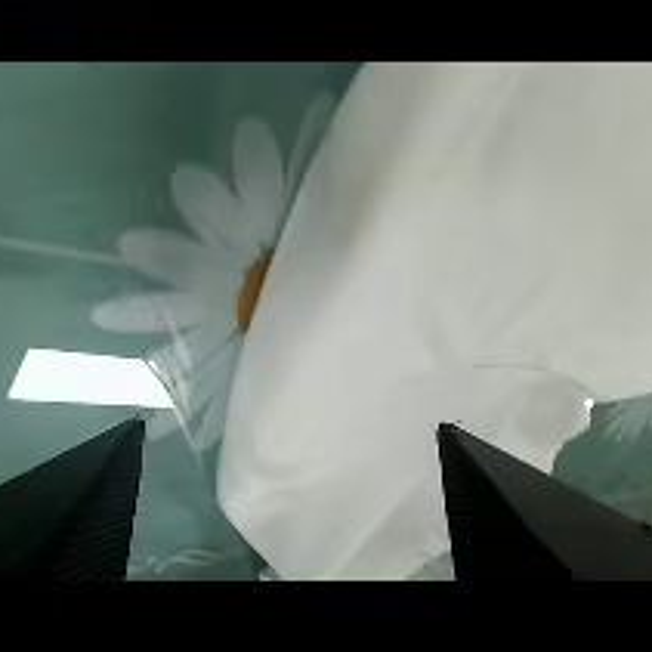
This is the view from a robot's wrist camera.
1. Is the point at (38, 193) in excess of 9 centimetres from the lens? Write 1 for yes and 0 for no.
1
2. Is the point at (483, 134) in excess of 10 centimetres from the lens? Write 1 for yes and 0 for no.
1
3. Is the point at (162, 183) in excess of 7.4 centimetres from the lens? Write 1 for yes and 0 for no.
1
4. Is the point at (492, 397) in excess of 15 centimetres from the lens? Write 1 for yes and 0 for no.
1
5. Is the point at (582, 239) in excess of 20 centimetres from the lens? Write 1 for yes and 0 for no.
1
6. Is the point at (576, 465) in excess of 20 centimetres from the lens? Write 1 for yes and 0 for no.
1
